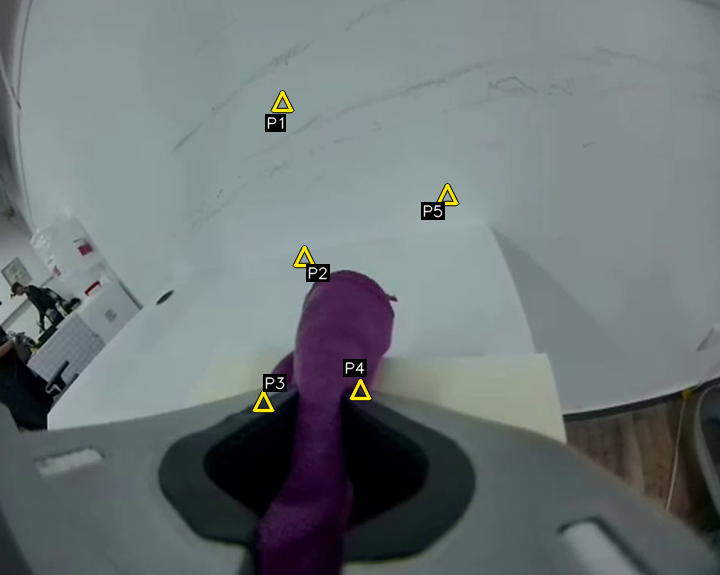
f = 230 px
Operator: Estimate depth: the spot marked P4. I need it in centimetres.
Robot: around 10.5 centimetres
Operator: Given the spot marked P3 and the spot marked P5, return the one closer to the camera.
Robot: the spot marked P3
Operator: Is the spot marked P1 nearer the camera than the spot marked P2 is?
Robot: yes
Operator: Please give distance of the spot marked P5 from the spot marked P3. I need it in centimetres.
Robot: around 34.1 centimetres
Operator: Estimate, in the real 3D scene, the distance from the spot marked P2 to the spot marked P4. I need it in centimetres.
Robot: around 35.4 centimetres
